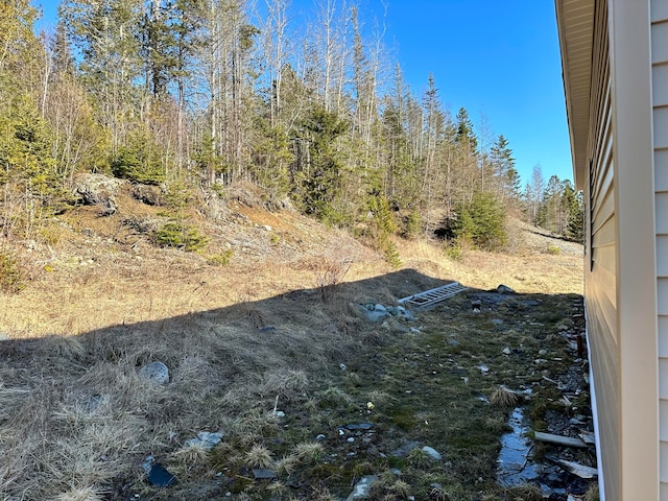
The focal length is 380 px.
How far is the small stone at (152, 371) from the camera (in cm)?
346.5
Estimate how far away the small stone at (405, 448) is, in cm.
269.3
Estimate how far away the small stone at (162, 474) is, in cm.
233.8
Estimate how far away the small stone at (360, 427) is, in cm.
302.5
